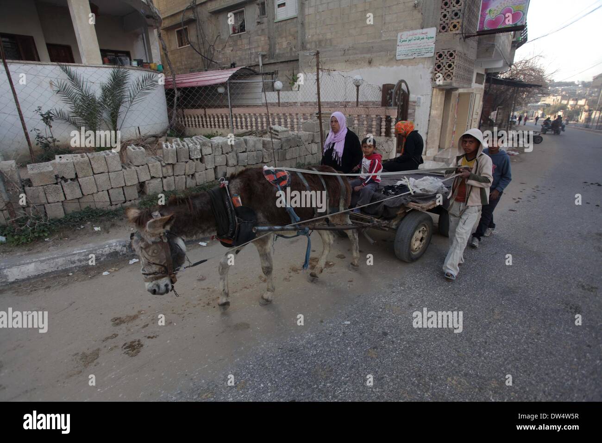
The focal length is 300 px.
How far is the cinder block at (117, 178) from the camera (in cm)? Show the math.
Edges: (115, 171), (118, 187)
True size ≈ 28.5 cm
Size in the image = √((118 - 115)² + (187 - 171)²) = 16 px
Distance = focal length × true size / size in the image = 300 × 28.5 / 16 = 534.4 cm
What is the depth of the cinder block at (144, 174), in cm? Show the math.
Edges: (141, 165), (145, 181)
True size ≈ 30.2 cm
Size in the image = √((145 - 141)² + (181 - 165)²) = 16 px
Distance = focal length × true size / size in the image = 300 × 30.2 / 16 = 566.2 cm
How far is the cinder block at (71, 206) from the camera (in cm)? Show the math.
Edges: (63, 208), (80, 204)
True size ≈ 27.9 cm
Size in the image = √((80 - 63)² + (208 - 204)²) = 17 px
Distance = focal length × true size / size in the image = 300 × 27.9 / 17 = 492.4 cm
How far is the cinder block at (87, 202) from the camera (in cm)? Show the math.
Edges: (79, 203), (94, 200)
True size ≈ 24.8 cm
Size in the image = √((94 - 79)² + (203 - 200)²) = 15 px
Distance = focal length × true size / size in the image = 300 × 24.8 / 15 = 496.0 cm
